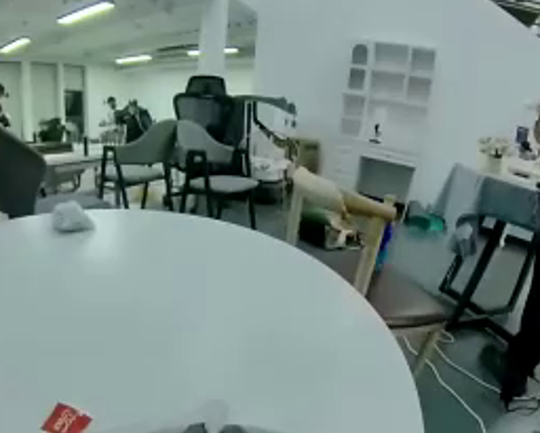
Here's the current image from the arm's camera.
### Along the viewing direction, how far away is the white crumpled wad at x=70, y=218?
It's roughly 0.34 meters from the lens.

### Range to point x=140, y=83?
Point x=140, y=83 sits about 5.65 meters away.

### Is the gap between the camera and point x=20, y=182 smaller than 0.46 meters?
No.

### Can you estimate how far point x=410, y=98 is from the white crumpled wad at x=70, y=218?
roughly 4.05 meters

### In this picture, how far from the camera is point x=410, y=98?
Depth: 3.64 meters.

### Guess how far point x=216, y=125 is from the lens.
Approximately 2.74 meters.

### What's the 3D distance point x=20, y=182 to point x=363, y=362?
Just about 1.25 meters.

